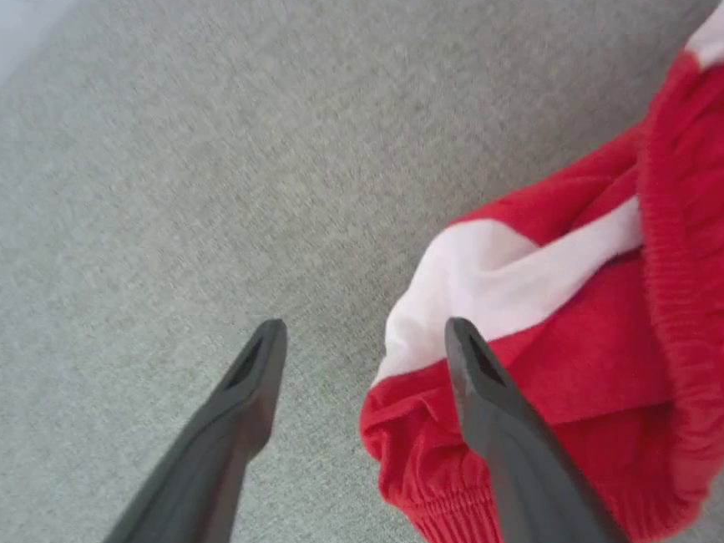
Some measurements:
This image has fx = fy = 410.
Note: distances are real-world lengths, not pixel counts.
the spot at pixel (466, 296) ↔ the spot at pixel (332, 440) distance	2.9 inches
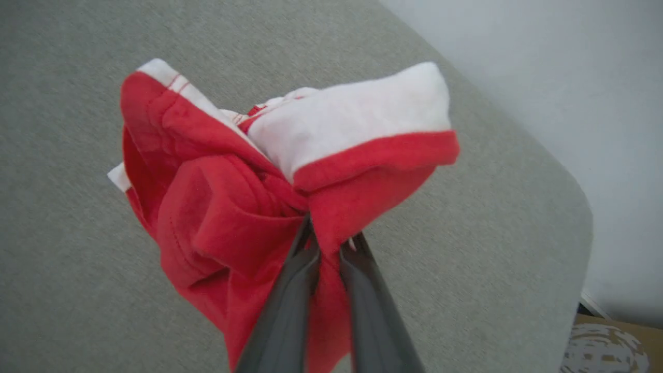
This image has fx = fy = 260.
the spot at pixel (558, 14) ↔ the spot at pixel (478, 69) distance	4.7 inches
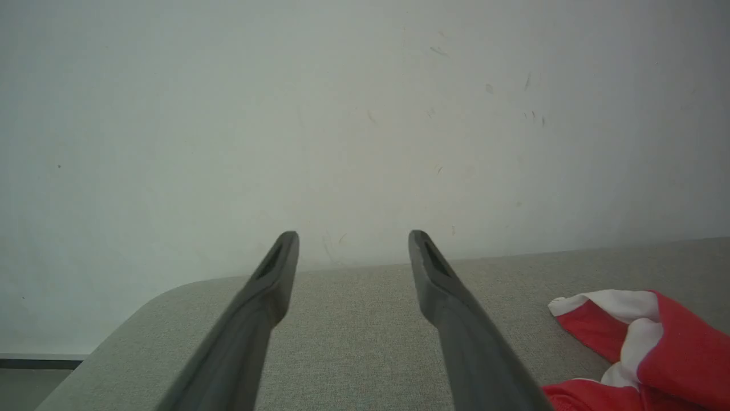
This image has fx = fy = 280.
the spot at pixel (290, 224) ↔ the spot at pixel (308, 356) distance	12.6 inches
